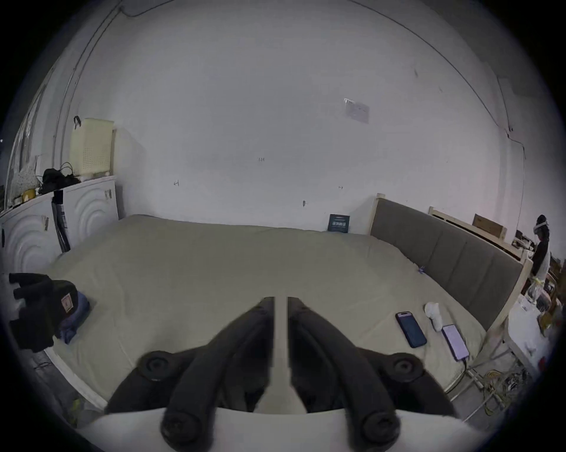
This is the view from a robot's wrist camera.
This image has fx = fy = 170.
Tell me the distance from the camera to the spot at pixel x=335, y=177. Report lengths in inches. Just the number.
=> 46.4
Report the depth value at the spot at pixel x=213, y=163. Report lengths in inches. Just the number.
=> 41.7
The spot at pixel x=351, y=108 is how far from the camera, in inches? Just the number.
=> 39.7
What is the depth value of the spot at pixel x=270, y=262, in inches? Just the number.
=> 28.3
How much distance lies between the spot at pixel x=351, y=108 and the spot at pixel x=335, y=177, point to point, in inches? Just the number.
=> 23.0
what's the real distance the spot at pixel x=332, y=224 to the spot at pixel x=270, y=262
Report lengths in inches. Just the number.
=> 29.5
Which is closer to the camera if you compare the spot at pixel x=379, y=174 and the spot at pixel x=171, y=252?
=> spot at pixel x=171, y=252
